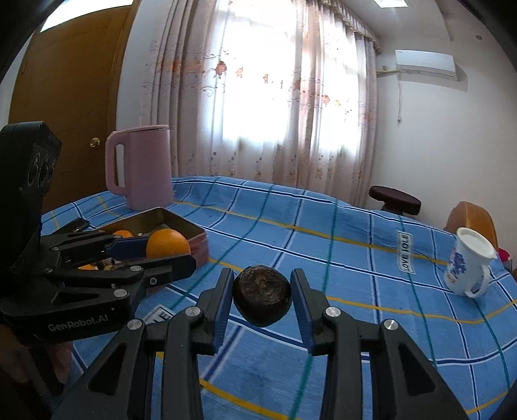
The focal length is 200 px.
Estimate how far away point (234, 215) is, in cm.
43.3
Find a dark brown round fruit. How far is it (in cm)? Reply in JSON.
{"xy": [262, 296], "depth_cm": 11.0}
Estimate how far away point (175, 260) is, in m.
0.124
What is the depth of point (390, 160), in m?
1.973
